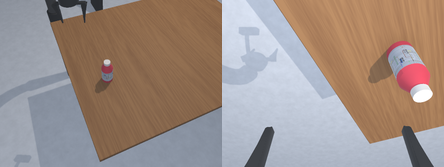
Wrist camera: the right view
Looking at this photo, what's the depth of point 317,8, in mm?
313
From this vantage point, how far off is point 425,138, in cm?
194.9
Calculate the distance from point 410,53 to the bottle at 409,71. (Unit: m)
0.046
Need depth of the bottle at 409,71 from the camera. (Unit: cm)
29.7
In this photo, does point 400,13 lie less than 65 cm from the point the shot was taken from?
yes
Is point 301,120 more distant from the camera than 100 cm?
yes
